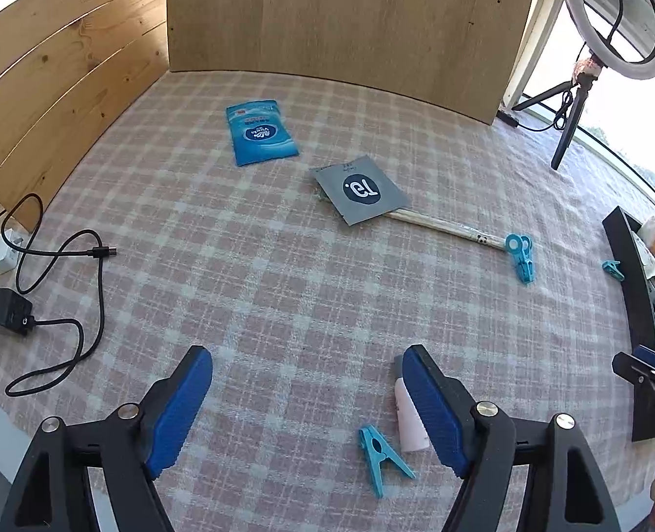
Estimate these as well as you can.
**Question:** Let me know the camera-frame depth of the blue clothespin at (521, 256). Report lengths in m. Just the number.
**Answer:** 0.258

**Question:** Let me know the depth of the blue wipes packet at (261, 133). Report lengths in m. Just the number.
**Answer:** 0.309

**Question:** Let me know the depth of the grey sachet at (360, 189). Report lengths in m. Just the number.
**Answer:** 0.275

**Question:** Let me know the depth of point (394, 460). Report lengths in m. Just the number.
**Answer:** 0.172

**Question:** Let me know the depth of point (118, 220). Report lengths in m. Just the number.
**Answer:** 0.242

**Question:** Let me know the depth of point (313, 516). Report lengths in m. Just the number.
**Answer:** 0.153

